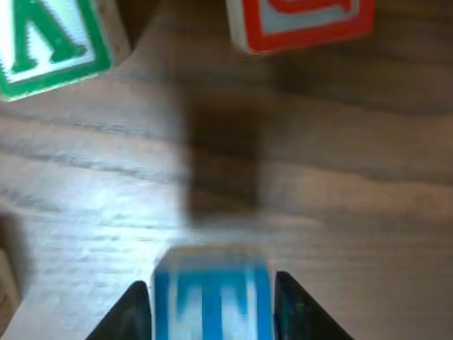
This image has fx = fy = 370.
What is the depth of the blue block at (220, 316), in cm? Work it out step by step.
True span ≈ 2.8 cm
Opposite edges: (155, 317), (272, 316)
Span in pixels = sqrt((272 - 155)^2 + (317 - 316)^2) = 117 px
Distance from the camera = focal length * true span / span in pixels = 370 * 2.8 / 117 = 8.9 cm
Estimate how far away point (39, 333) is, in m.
0.157
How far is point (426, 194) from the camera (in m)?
0.137
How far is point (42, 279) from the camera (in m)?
0.146
